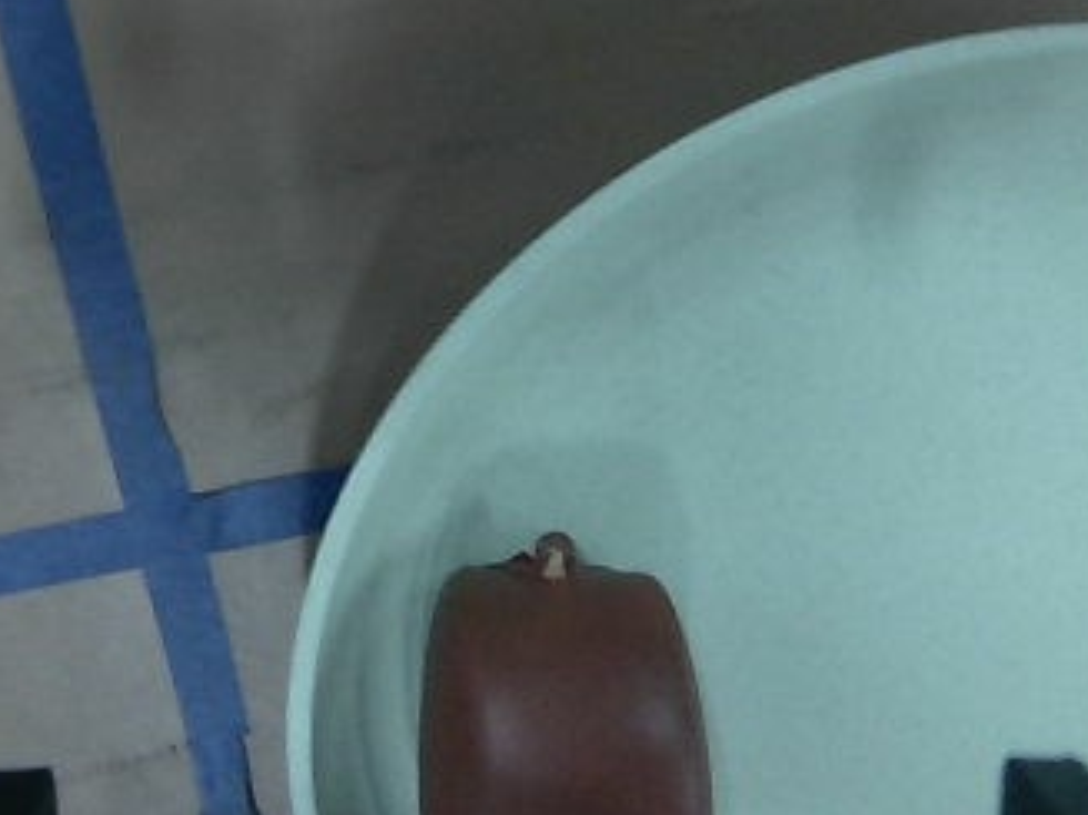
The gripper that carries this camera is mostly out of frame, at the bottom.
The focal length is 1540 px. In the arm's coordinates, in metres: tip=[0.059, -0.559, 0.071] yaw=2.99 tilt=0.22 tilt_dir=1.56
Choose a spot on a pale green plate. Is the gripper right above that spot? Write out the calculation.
Pale green plate: pixel (999, 374)
Going straight down, the gripper lands at: (470, 504)
Offset right in the picture ≈ 0.077 m
Offset up in the picture ≈ 0.017 m
Picture right, in the arm's axes = (cos(yaw), sin(yaw)) = (cos(2.99), sin(2.99)) = (-0.989, 0.151)
Picture up, in the arm's axes = (-sin(yaw), cos(yaw)) = (-0.151, -0.989)
Move = offset right · picture right + offset up · picture up = 0.077 · (-0.989, 0.151) + 0.017 · (-0.151, -0.989) = (-0.079, -0.005) m
Goal = tip + move = (0.059, -0.559) + (-0.079, -0.005) = (-0.020, -0.564) m
Length of the move = √((-0.079)² + (-0.005)²) = 0.079 m
Lined up (within 0.02 m)? 0.079 ≥ 0.02, so no
